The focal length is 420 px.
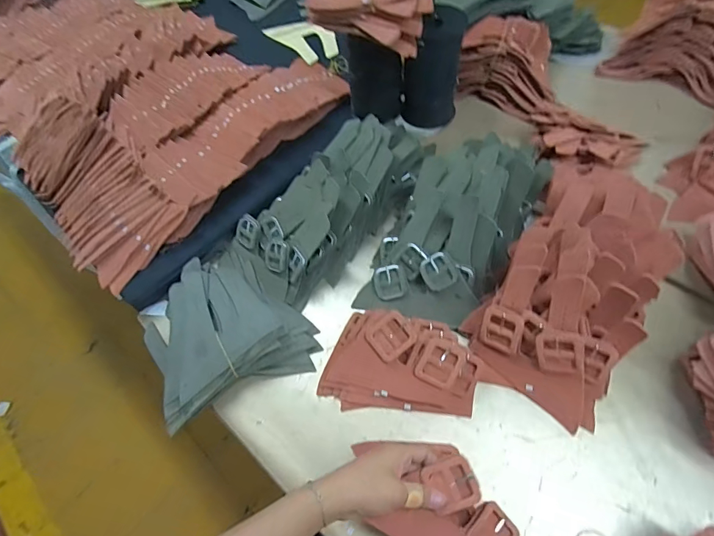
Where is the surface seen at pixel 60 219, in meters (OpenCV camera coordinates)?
(-0.485, -0.079, 0.680)

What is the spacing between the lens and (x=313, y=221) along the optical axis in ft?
1.977

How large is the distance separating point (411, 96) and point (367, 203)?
9.53 inches

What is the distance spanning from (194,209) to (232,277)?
129 mm

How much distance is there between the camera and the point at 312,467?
19.21 inches

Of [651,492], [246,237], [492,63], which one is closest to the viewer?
[651,492]

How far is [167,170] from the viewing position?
68.1 cm

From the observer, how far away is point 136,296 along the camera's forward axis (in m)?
0.627

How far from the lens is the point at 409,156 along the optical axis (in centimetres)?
68.5

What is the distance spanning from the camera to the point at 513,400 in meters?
0.506

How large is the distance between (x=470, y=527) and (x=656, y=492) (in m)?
0.204

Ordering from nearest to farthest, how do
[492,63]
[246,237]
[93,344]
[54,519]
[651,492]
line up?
1. [651,492]
2. [246,237]
3. [492,63]
4. [54,519]
5. [93,344]

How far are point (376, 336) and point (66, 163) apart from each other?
23.74 inches

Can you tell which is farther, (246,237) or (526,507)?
(246,237)

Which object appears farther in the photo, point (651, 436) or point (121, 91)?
point (121, 91)

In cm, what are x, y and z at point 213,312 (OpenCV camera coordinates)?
(-19.8, 6.1, 57.5)

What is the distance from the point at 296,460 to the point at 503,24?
0.802m

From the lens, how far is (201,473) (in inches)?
49.05

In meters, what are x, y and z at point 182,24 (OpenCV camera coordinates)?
(-0.380, -0.530, 0.905)

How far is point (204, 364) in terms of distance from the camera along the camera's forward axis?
0.541 meters

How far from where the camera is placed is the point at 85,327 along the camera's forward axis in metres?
1.492

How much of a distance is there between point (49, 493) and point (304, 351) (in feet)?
3.718
